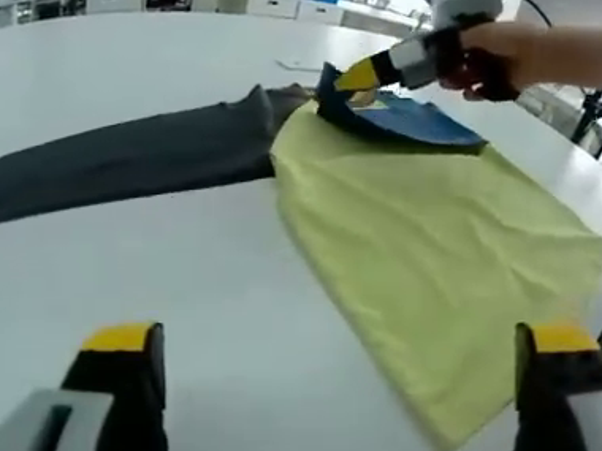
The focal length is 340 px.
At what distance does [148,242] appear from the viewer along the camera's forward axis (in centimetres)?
20.3

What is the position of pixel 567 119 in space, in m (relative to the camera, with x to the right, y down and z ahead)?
(1.984, -0.743, 1.814)

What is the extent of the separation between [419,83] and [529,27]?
127 millimetres

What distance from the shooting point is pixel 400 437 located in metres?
0.138

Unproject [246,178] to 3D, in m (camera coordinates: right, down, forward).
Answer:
(-0.046, -0.039, 0.276)

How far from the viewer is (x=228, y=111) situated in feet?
1.176

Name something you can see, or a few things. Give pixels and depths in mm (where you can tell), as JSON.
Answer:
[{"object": "white table", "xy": [24, 291]}, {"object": "garment", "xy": [434, 244], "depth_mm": 252}, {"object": "long dark grey cloth", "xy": [118, 165], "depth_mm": 251}]

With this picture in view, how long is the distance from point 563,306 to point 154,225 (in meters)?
0.331

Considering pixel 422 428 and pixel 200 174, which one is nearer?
pixel 422 428

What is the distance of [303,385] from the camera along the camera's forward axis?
15.6 cm

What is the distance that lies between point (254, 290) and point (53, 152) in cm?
23.3

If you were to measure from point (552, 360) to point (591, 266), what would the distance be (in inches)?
12.53

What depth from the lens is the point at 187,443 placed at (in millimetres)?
122

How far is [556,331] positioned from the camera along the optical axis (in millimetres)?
80

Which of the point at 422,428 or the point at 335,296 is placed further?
the point at 335,296

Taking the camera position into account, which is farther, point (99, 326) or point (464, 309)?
point (464, 309)

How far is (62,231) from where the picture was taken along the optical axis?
7.47 inches

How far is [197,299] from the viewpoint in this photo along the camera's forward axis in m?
0.182
